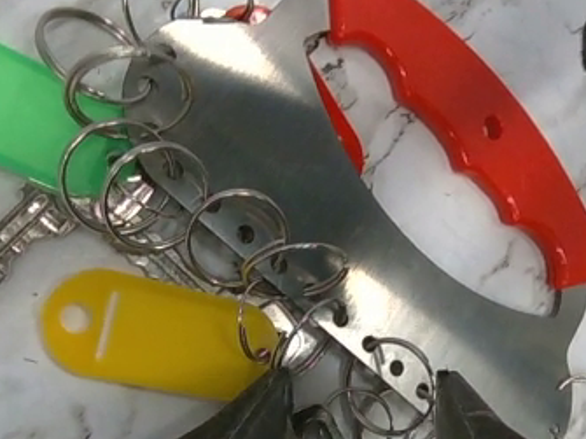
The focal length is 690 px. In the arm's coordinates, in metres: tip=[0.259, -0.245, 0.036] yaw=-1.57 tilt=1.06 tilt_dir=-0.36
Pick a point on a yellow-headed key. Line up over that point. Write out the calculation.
Yellow-headed key: pixel (119, 327)
Spot straight below the gripper: (320, 383)
Error right in the image ≈ -0.047 m
Error up in the image ≈ 0.013 m
Image right, in the arm's axes = (cos(yaw), sin(yaw)) = (cos(-1.57), sin(-1.57)) = (0.001, -1.000)
Image up, in the arm's axes = (-sin(yaw), cos(yaw)) = (1.000, 0.001)
Move = error right × image right + error up × image up = -0.047 × (0.001, -1.000) + 0.013 × (1.000, 0.001) = (0.013, 0.047) m
Target = tip + move = (0.259, -0.245) + (0.013, 0.047) = (0.272, -0.198) m
Distance to move = √(0.013² + 0.047²) = 0.049 m
Lined up to begin with (within 0.02 m)? 0.049 ≥ 0.02, so no
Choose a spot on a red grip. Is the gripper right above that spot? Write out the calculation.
Red grip: pixel (488, 135)
Spot straight below the gripper: (320, 383)
Error right in the image ≈ 0.049 m
Error up in the image ≈ 0.068 m
Image right, in the arm's axes = (cos(yaw), sin(yaw)) = (cos(-1.57), sin(-1.57)) = (0.001, -1.000)
Image up, in the arm's axes = (-sin(yaw), cos(yaw)) = (1.000, 0.001)
Move = error right × image right + error up × image up = 0.049 × (0.001, -1.000) + 0.068 × (1.000, 0.001) = (0.068, -0.049) m
Target = tip + move = (0.259, -0.245) + (0.068, -0.049) = (0.327, -0.294) m
Distance to move = √(0.068² + (-0.049)²) = 0.084 m
Lined up (within 0.02 m)? 0.084 ≥ 0.02, so no
